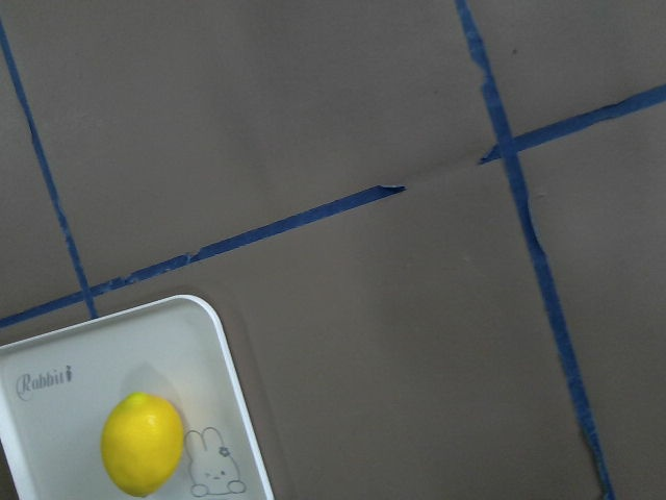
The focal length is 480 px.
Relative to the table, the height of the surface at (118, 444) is 2.6 inches.
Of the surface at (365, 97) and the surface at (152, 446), the surface at (365, 97) is lower.
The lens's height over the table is 13.8 inches.
